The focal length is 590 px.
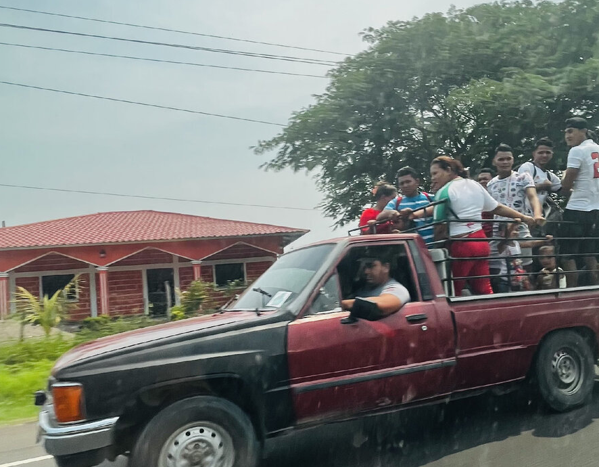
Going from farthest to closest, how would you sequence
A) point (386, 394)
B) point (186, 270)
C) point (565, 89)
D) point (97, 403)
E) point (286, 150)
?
1. point (186, 270)
2. point (286, 150)
3. point (565, 89)
4. point (386, 394)
5. point (97, 403)

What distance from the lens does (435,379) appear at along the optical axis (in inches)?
177

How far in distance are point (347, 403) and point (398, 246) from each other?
4.44 feet

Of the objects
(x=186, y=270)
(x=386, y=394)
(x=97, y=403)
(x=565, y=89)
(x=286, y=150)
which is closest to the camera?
(x=97, y=403)

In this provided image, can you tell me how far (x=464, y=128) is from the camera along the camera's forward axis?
17617 millimetres

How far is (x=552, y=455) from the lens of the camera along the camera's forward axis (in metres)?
4.21

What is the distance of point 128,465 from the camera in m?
3.47

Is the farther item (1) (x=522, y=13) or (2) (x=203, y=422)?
(1) (x=522, y=13)

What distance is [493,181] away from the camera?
7.09 metres

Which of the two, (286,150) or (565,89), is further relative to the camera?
(286,150)

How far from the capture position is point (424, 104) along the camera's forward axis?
18.0m

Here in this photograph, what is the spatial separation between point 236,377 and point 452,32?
15.8 metres

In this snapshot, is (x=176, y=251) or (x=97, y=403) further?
(x=176, y=251)

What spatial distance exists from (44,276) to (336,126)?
43.7 ft

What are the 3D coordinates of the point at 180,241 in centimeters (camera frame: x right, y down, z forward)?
(-451, 30, 2267)

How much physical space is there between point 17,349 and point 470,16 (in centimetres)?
1498

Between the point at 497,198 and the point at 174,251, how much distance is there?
1722 cm

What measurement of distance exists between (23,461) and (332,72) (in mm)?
15977

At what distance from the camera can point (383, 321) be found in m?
4.34

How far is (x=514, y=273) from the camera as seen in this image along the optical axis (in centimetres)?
526

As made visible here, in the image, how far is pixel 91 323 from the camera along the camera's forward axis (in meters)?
17.8

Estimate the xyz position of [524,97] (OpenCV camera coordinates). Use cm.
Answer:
(591, -355, 1573)

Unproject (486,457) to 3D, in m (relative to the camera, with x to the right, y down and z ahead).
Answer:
(1.36, 1.63, 4.26)
